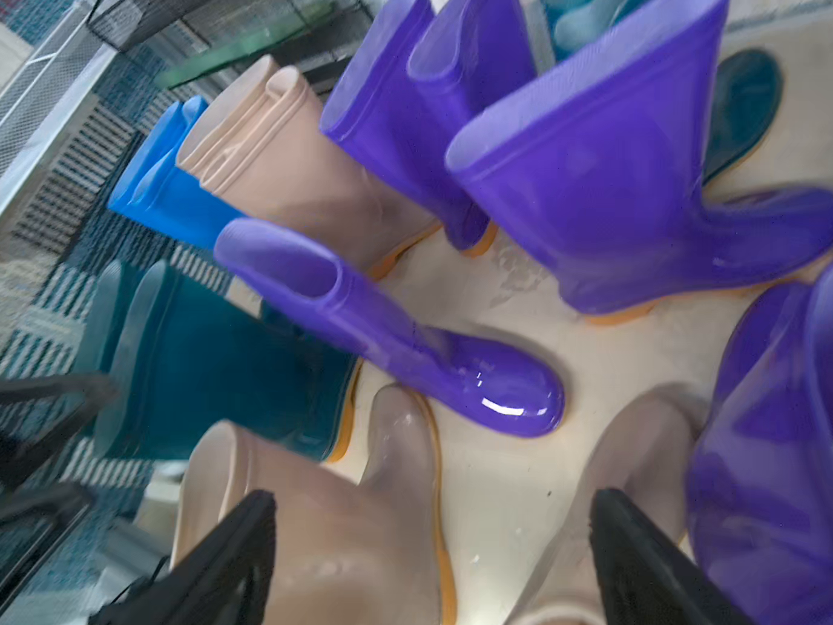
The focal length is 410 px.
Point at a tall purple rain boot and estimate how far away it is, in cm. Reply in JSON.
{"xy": [491, 382], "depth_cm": 41.3}
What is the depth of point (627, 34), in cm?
22.7
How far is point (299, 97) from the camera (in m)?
0.423
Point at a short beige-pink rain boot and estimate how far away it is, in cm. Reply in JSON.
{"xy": [362, 594], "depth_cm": 30.5}
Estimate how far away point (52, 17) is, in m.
0.618
